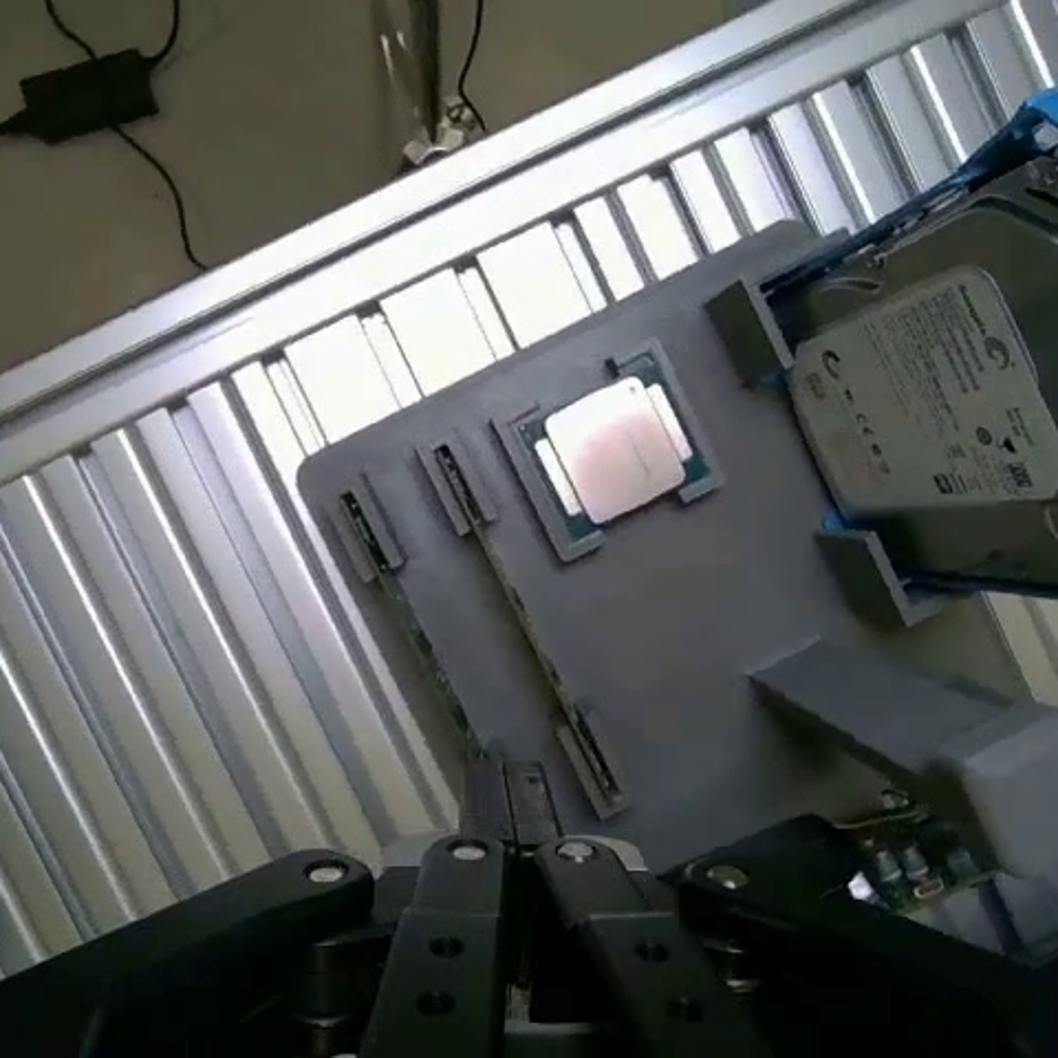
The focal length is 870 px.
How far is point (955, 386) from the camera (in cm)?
22.0
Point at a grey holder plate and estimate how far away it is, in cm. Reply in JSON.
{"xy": [697, 618], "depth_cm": 31.7}
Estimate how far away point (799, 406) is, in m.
0.301
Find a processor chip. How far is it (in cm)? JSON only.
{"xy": [620, 452], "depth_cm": 30.2}
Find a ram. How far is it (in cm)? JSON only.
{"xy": [534, 644], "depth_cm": 31.1}
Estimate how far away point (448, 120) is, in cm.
76.2
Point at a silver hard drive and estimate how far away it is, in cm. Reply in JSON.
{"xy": [951, 397], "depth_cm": 22.3}
